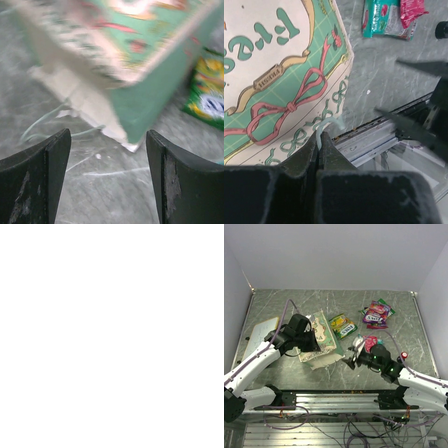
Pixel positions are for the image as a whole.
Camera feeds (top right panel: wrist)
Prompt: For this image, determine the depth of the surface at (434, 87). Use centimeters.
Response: 53.7 cm.

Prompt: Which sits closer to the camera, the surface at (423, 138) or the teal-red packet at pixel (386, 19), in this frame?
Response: The surface at (423, 138).

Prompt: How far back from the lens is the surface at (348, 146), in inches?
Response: 16.5 in.

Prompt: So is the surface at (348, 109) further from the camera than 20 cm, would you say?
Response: Yes.

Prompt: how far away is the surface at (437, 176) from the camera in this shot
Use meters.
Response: 0.925 m.

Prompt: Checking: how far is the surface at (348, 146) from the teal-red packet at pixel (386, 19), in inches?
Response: 10.5 in.

